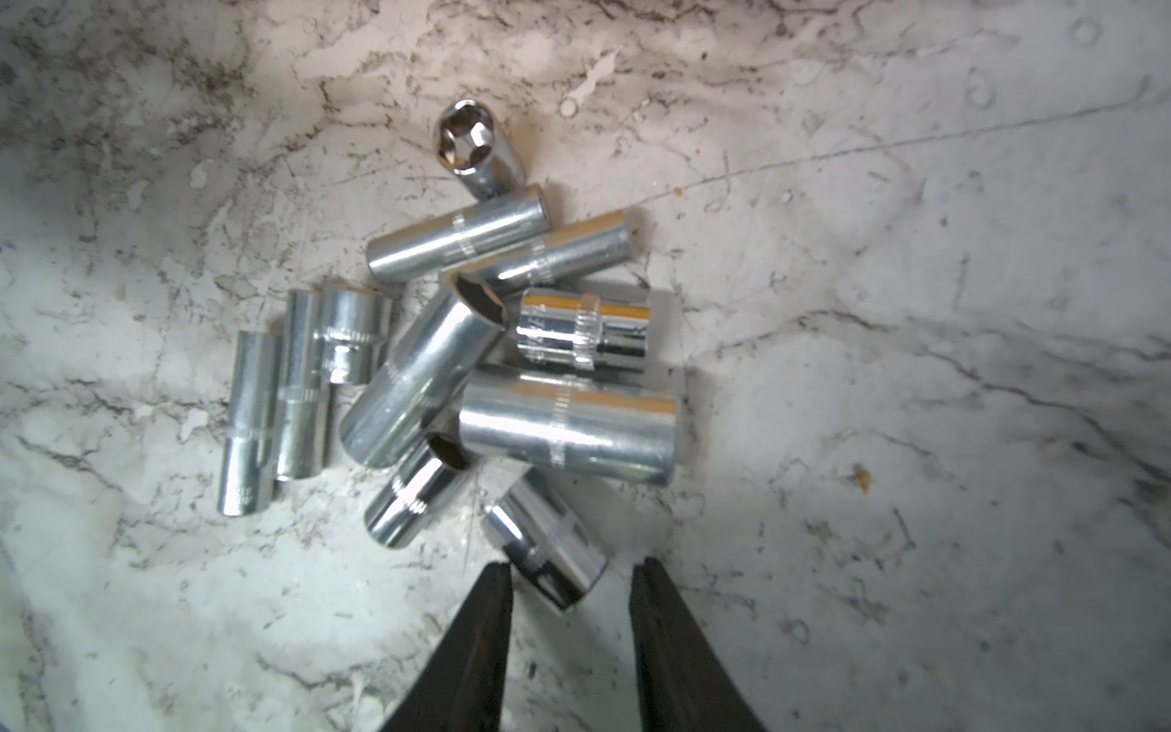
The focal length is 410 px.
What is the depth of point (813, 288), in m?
0.096
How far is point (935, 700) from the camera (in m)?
0.087
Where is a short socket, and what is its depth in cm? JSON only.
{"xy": [547, 552], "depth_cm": 9.4}
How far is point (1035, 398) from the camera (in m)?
0.087
